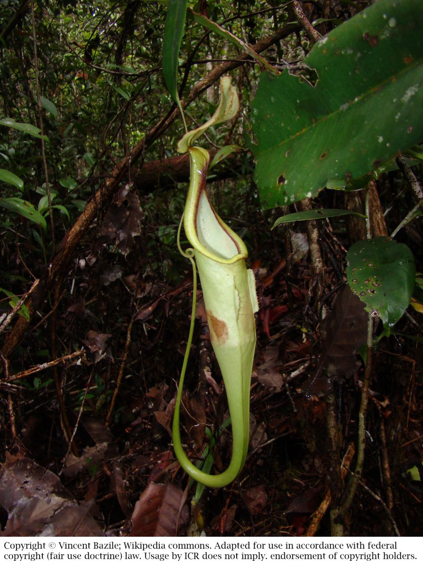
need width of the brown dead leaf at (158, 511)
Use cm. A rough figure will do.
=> 4 cm
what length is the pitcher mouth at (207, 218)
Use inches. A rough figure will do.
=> 3 in
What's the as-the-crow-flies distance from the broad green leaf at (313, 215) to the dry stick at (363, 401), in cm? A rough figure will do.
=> 13 cm
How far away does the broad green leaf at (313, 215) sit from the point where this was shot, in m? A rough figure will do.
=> 0.27 m
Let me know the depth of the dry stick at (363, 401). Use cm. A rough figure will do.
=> 30 cm
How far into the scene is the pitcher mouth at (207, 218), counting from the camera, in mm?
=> 307 mm
